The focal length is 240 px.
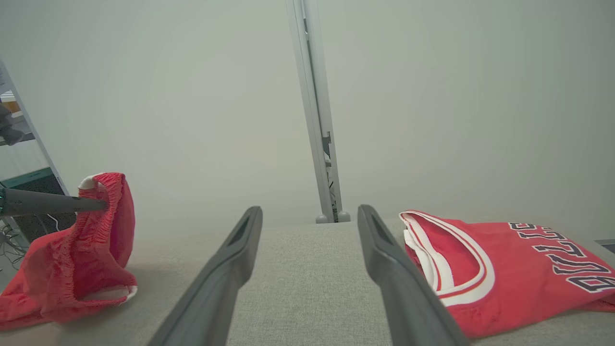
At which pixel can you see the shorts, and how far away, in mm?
(96, 250), 264 mm

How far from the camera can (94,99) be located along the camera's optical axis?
71.7 centimetres

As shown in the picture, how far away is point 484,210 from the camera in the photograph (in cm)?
68.5

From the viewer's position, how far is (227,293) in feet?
0.225

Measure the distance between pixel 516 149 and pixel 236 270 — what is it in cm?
79.8

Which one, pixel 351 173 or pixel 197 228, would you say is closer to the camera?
pixel 351 173

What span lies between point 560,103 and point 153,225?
1277mm

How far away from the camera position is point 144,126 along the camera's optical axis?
73.0 cm

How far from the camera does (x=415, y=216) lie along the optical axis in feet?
1.098

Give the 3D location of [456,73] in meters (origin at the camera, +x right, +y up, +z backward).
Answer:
(0.366, 0.292, -0.571)

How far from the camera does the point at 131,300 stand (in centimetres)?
32.3

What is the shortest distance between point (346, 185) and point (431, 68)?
372 millimetres

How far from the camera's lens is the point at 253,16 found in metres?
0.588

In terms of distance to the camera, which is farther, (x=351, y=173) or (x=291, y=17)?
(x=351, y=173)

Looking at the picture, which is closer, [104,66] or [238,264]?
[238,264]

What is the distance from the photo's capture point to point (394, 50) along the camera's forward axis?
0.575 m

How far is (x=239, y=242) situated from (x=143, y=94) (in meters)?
0.828

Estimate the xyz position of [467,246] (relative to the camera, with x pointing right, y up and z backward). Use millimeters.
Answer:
(184, -62, -269)
